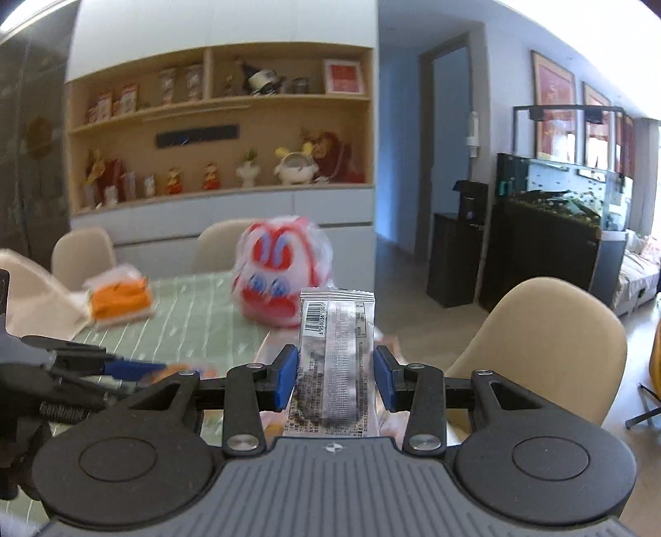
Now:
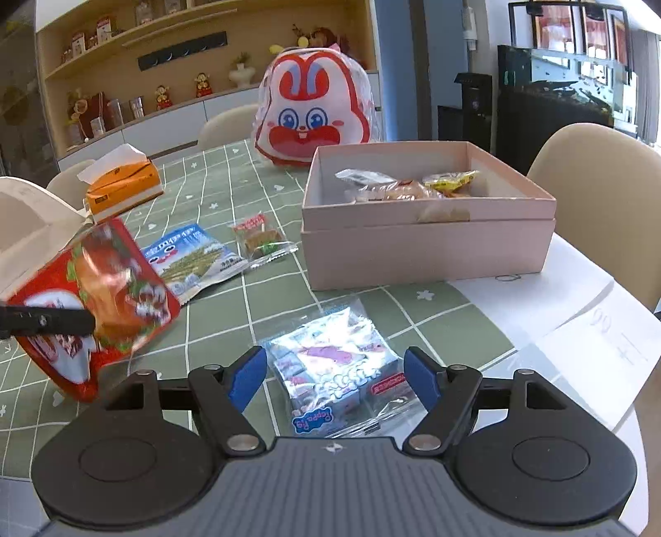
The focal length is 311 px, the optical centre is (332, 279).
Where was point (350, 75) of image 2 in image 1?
[311, 253]
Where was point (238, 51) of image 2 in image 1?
[247, 146]
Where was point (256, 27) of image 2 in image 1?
[267, 124]
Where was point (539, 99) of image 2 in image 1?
[531, 211]
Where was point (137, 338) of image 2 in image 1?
hidden
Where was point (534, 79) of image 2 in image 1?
[529, 188]
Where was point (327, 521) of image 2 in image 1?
on the gripper
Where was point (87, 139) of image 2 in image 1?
[99, 206]
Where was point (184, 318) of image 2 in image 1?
hidden
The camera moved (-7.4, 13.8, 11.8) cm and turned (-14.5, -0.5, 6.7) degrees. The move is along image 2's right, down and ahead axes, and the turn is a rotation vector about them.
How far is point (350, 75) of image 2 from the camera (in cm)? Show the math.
Same point in image 1: (311, 253)
Lens distortion: too large to triangulate
Depth ≈ 41.0 cm
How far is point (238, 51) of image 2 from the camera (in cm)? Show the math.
Same point in image 1: (247, 146)
Lens distortion: too large to triangulate
Depth ≈ 122.4 cm
